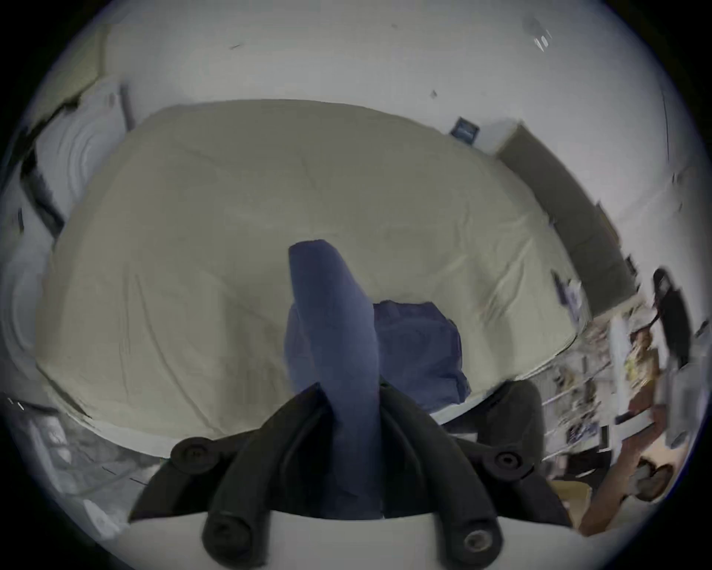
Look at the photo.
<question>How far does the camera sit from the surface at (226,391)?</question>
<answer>21.8 centimeters</answer>
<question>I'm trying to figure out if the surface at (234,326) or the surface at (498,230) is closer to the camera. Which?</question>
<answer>The surface at (234,326)</answer>
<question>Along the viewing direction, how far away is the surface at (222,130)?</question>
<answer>43.2 centimeters</answer>
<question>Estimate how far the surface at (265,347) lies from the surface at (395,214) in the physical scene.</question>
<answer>35.5 centimeters</answer>
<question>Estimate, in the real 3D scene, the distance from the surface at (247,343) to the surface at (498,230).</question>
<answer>70.7 centimeters</answer>
